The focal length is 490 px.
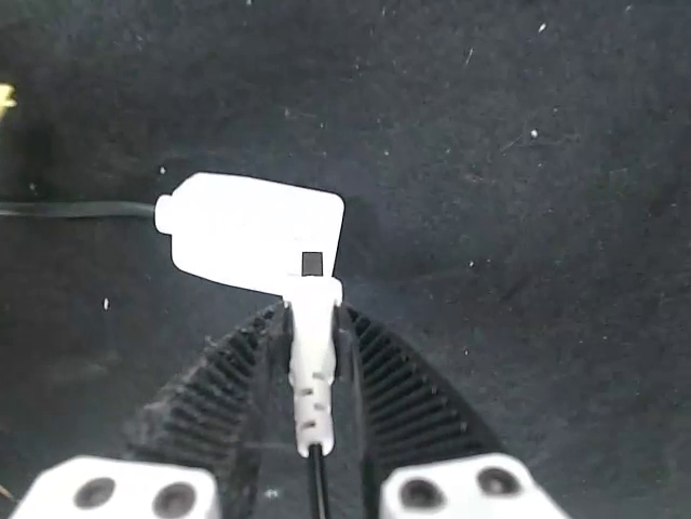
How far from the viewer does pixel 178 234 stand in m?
0.149

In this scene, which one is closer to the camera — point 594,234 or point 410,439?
point 410,439

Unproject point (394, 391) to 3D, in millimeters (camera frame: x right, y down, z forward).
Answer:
(11, 28, 97)

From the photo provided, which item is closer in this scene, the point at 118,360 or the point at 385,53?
the point at 385,53

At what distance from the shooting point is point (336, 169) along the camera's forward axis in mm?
150

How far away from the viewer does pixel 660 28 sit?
5.06 inches

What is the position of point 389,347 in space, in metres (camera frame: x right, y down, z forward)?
(0.011, 0.021, 0.110)

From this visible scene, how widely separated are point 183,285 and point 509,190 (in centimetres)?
11.3

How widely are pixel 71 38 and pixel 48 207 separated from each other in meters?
0.055

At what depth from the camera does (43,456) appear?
0.717 ft

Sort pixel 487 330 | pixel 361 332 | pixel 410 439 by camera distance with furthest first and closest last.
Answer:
pixel 487 330
pixel 361 332
pixel 410 439

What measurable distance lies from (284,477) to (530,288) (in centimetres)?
13.5

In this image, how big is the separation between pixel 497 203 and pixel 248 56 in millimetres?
86

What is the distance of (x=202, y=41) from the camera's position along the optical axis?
133 millimetres

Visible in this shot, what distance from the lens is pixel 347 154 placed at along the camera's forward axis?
0.147 metres

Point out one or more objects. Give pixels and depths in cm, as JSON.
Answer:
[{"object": "held plug", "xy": [254, 233], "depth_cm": 14.5}]

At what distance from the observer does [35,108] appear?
14.4cm

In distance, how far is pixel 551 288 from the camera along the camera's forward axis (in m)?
0.168
